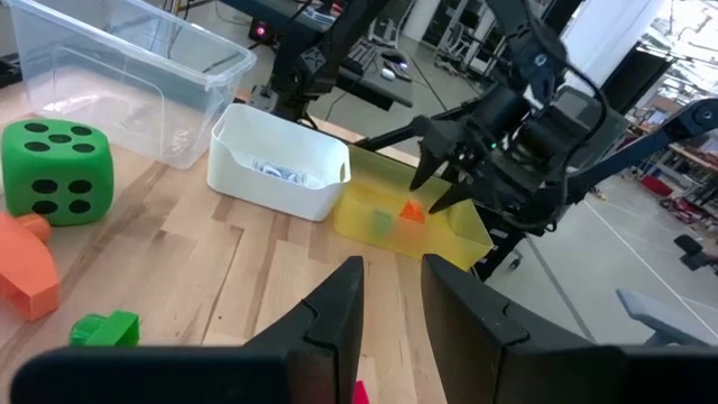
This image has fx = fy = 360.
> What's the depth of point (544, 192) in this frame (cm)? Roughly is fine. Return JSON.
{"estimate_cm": 82}
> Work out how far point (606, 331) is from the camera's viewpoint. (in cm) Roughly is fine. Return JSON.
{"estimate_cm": 229}
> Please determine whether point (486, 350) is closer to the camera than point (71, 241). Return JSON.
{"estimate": true}
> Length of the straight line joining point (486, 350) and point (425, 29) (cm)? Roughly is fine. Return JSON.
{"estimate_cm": 597}
